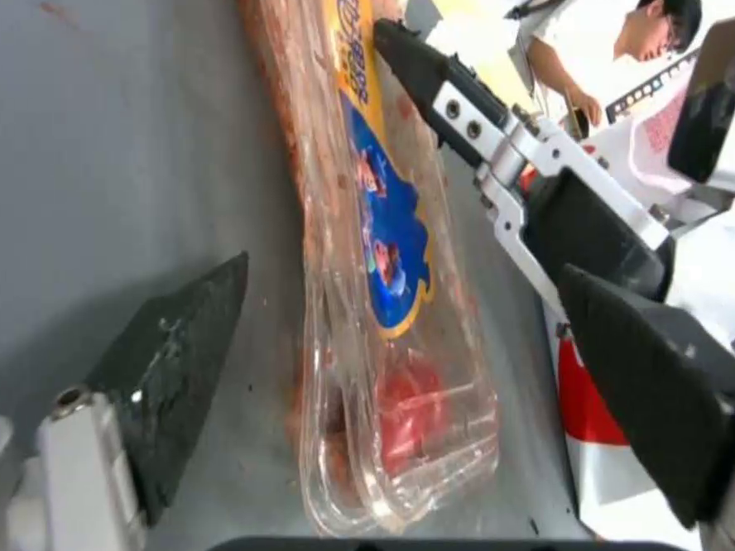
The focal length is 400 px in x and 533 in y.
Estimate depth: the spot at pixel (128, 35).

125 mm

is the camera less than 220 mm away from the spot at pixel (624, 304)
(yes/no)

Yes

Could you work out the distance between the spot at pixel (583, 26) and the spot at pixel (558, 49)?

137 mm

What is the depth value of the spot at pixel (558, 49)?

1769 mm

